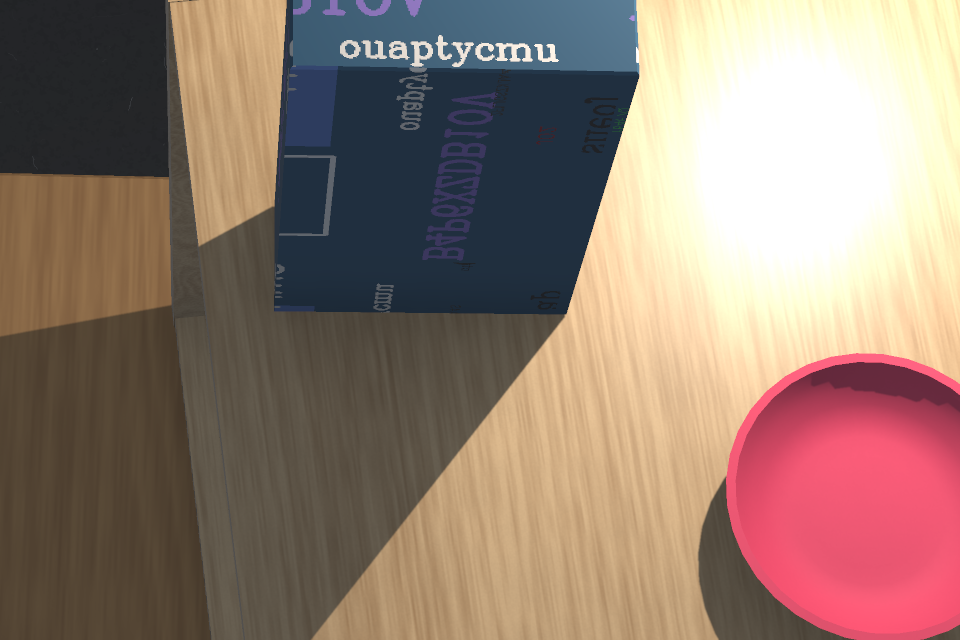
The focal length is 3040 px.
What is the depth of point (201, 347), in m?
1.267
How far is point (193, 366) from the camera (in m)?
1.263
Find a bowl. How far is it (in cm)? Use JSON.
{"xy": [854, 496], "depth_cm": 95.9}
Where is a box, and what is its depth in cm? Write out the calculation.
Location: (446, 151)
Opposite edges: (278, 153), (614, 157)
Size in pixels = √((614 - 278)² + (157 - 153)²) = 336 px
Actual size ≈ 9.5 cm
Distance = focal length × actual size / size in pixels = 3040 × 9.5 / 336 = 86.0 cm
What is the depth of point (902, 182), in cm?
100.6
